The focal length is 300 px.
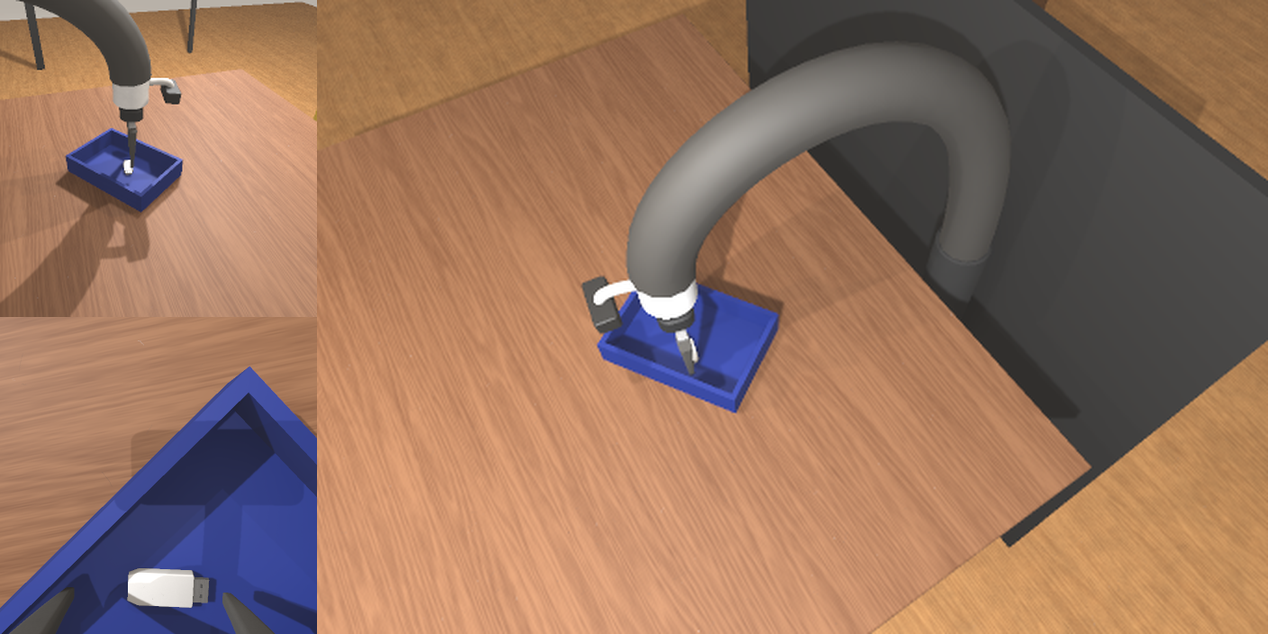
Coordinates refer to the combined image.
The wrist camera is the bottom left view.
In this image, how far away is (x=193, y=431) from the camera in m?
0.129

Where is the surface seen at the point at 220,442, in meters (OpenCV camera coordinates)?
(0.035, -0.019, 0.169)

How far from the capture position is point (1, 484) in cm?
17.5

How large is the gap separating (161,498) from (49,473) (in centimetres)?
6.8

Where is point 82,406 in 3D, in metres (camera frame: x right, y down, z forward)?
(-0.043, -0.039, 0.169)

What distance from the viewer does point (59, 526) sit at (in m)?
0.178

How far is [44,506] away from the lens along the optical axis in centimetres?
17.6

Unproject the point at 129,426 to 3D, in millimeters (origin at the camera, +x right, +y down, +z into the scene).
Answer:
(-17, -28, 171)

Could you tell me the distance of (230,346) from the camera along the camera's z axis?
16.5 centimetres

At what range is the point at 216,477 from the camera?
0.562 feet

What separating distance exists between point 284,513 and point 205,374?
0.300 ft

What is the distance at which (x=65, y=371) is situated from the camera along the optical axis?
0.167 metres

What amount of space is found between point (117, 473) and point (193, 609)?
0.093 metres

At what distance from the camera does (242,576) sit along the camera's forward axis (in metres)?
0.179

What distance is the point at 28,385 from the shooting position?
16.8cm
